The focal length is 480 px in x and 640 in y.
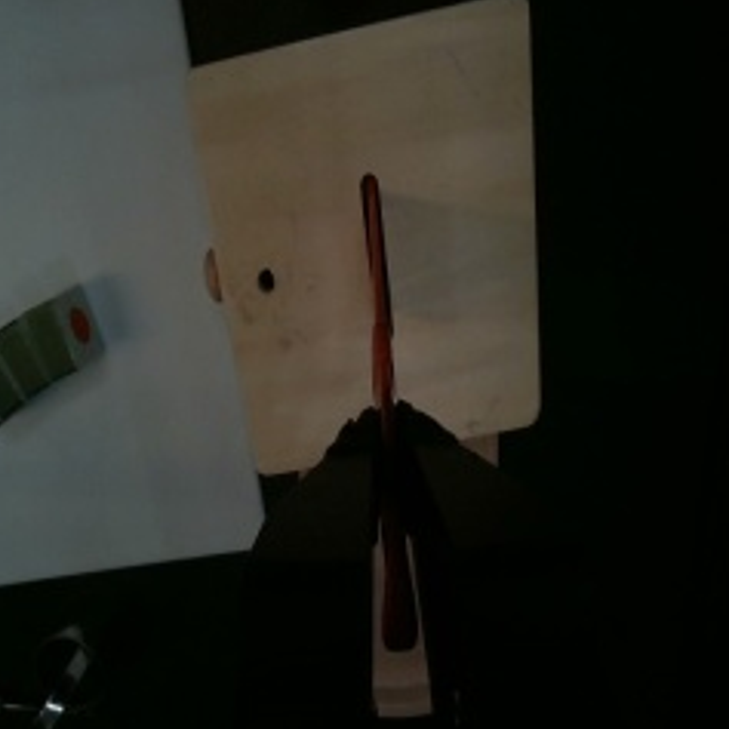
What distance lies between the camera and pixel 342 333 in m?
0.231

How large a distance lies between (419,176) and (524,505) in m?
0.151

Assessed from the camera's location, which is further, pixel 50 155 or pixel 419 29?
pixel 50 155

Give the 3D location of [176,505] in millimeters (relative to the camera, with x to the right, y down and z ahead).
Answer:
(-150, 85, 379)

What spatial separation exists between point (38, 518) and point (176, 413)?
13.9cm

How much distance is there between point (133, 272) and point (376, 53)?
0.713 feet

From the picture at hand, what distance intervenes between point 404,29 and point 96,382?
0.288 m

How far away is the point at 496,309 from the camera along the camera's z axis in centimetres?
22.7

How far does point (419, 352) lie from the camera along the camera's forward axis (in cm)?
23.3

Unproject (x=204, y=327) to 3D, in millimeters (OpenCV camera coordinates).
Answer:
(-114, -20, 343)

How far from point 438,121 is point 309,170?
0.058m

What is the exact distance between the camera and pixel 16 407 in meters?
0.320

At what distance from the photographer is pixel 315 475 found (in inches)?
3.94

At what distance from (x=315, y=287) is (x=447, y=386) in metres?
0.074

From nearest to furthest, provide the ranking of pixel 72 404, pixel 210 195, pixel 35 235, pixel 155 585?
pixel 210 195, pixel 35 235, pixel 72 404, pixel 155 585

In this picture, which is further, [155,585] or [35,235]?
[155,585]

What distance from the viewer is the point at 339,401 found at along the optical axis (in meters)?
0.239

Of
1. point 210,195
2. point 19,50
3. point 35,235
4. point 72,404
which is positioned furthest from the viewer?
point 72,404

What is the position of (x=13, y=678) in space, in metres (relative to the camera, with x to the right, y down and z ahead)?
(-0.312, 0.209, 0.417)

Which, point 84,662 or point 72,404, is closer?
point 72,404

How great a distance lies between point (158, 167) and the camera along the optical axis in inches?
12.39

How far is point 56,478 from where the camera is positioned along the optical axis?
0.371 m

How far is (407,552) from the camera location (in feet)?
0.380
